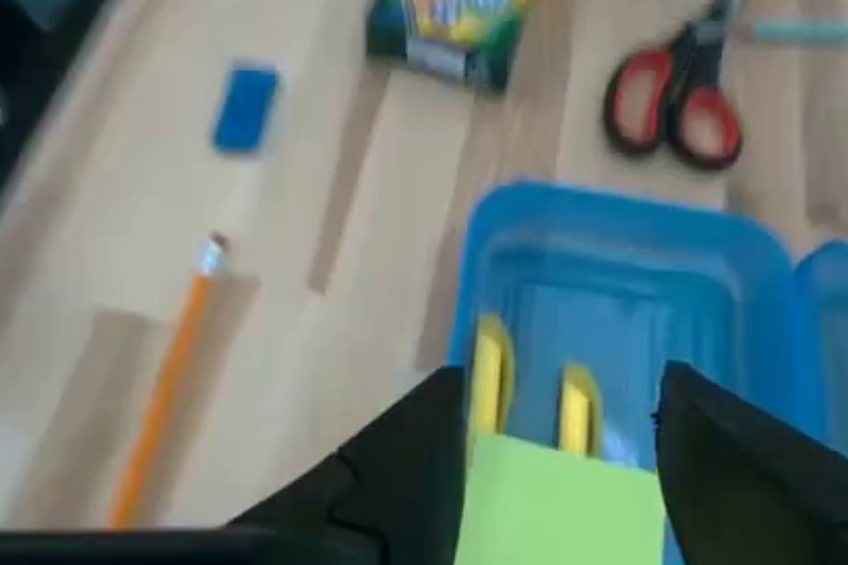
**Question:** To end up at the orange pencil at (129, 495), should the scissors at (667, 102) be nudged left or right?
**Answer:** left

**Question:** To place the scissors at (667, 102) at the orange pencil at (129, 495), would a person move it down or up in the picture?
**Answer:** down

